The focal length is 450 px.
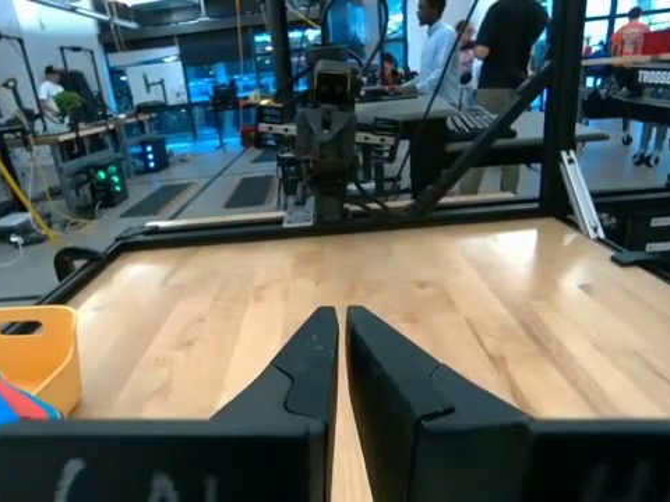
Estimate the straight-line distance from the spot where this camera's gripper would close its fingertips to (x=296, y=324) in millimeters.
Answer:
383

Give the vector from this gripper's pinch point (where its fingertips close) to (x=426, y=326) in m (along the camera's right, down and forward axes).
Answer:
(0.088, 0.056, 0.351)

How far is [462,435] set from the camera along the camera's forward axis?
0.169 feet

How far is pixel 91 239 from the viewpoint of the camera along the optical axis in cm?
345.4

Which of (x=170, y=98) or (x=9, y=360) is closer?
(x=9, y=360)

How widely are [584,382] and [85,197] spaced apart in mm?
4820

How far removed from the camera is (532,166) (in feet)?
3.466

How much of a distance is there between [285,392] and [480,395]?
2.8cm

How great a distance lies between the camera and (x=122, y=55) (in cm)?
491.9

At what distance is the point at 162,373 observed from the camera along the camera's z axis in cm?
41.6

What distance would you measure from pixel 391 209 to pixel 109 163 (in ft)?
14.900

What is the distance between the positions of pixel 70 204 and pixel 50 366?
14.321ft

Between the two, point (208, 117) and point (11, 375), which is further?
point (208, 117)

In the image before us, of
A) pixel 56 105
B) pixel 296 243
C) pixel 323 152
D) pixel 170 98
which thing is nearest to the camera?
pixel 323 152

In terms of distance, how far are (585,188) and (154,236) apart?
69.5 centimetres

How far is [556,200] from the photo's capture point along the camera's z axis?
744mm

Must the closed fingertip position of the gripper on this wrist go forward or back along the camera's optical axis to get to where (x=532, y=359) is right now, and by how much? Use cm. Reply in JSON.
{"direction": "forward", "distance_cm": 28.9}

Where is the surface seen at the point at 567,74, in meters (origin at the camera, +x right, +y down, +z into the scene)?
(0.343, -0.262, 0.694)

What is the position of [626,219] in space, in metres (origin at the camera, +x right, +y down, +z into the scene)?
(0.470, -0.051, 0.764)

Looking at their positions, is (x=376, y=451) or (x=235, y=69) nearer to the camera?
(x=376, y=451)

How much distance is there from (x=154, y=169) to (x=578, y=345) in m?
5.506

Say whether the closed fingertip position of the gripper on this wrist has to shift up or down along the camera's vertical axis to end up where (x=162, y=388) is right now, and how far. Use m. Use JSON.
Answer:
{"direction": "down", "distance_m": 0.103}

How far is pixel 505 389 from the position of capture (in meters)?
0.363

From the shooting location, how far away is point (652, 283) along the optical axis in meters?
0.512

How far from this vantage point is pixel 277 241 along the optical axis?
0.747 m

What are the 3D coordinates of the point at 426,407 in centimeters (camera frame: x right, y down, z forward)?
(1.2, 2.2, 6.3)

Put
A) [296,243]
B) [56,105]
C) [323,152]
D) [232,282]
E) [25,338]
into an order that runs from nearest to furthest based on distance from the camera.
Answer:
[25,338], [323,152], [232,282], [296,243], [56,105]
